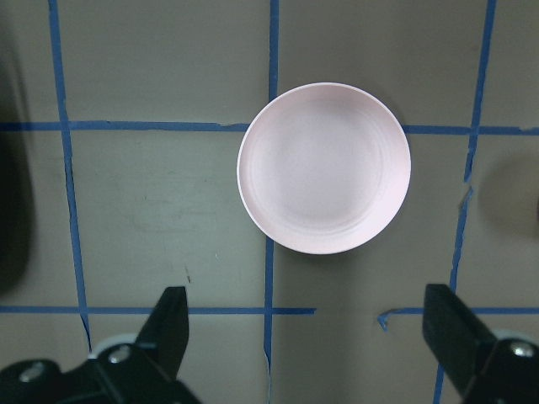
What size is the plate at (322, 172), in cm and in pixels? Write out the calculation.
Actual span: about 19.6 cm
Edges: (237, 168), (409, 168)
Span in the image = 409 - 237 = 172 px
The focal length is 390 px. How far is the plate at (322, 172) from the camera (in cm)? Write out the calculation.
Depth = focal length * actual span / span in the image = 390 * 19.6 / 172 = 44.4 cm
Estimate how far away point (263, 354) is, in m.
0.532
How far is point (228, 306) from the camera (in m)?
0.514
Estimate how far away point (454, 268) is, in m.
0.509
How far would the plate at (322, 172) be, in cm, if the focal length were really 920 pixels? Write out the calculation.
Depth = focal length * actual span / span in the image = 920 * 19.6 / 172 = 104.8 cm
